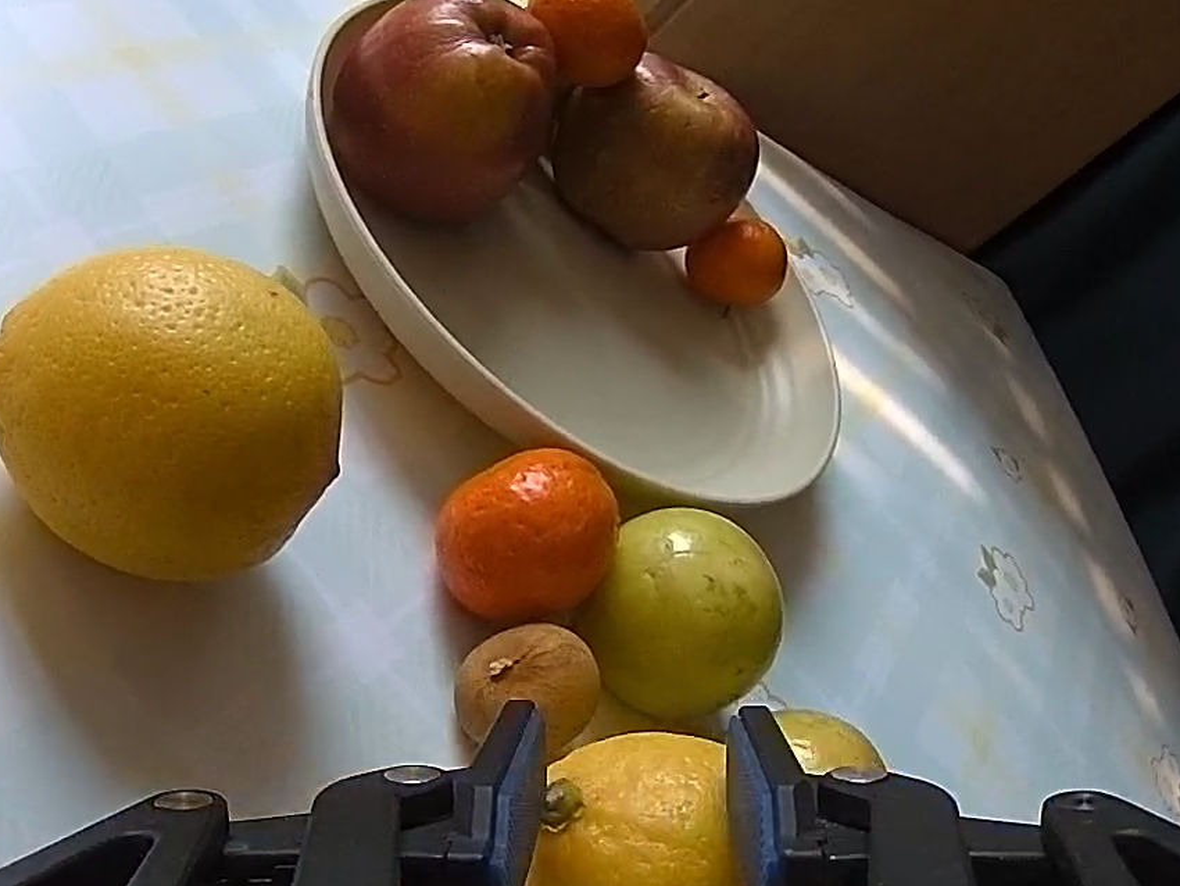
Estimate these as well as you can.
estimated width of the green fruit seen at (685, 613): 43 mm
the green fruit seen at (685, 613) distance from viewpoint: 221 mm
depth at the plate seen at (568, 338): 296 mm
